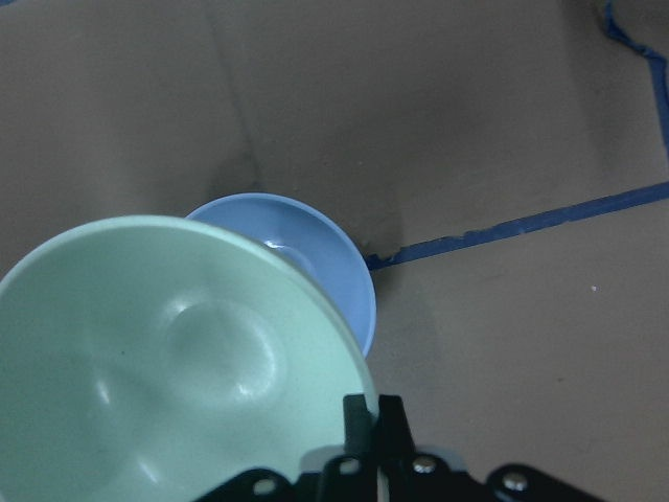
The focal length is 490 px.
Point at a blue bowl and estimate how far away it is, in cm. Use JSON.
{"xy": [284, 224], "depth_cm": 30.7}
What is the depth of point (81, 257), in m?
0.170
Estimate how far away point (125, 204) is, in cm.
33.2
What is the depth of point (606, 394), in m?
0.318
